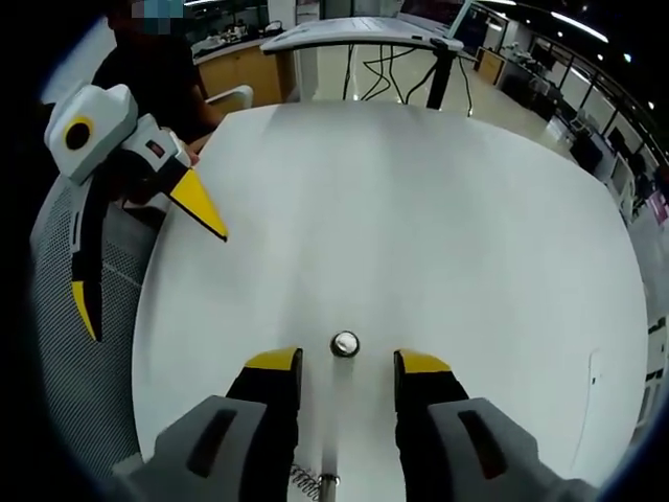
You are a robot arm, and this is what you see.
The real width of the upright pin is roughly 0.015 meters.
